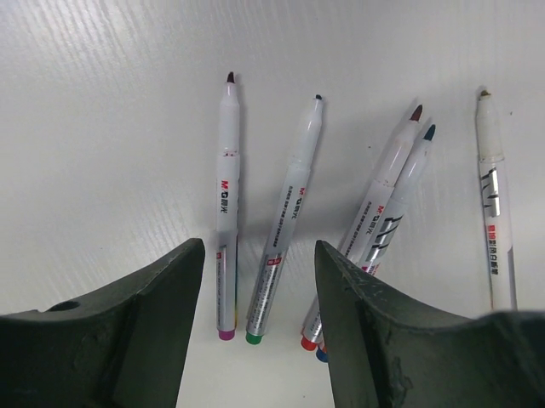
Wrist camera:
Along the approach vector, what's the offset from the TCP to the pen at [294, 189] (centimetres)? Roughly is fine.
2 cm
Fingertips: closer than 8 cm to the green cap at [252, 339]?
yes
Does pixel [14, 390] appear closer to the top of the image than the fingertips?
no
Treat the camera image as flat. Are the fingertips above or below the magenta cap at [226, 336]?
above
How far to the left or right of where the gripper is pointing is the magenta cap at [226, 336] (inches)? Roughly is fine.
1 in left
